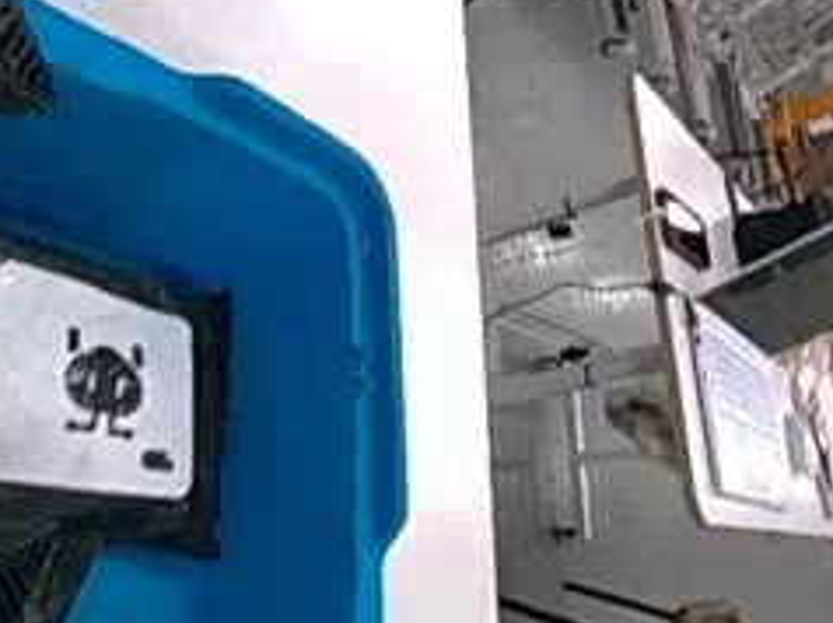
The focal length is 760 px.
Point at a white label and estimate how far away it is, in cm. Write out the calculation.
Position in the image: (89, 393)
Endpoints: (77, 487), (102, 292)
Apparent size = √((102 - 77)² + (487 - 292)²) = 197 px
Actual size ≈ 5.4 cm
Depth = focal length × actual size / apparent size = 760 × 5.4 / 197 = 20.8 cm
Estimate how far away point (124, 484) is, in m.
0.206
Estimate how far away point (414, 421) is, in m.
0.377
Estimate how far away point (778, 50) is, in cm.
456.6
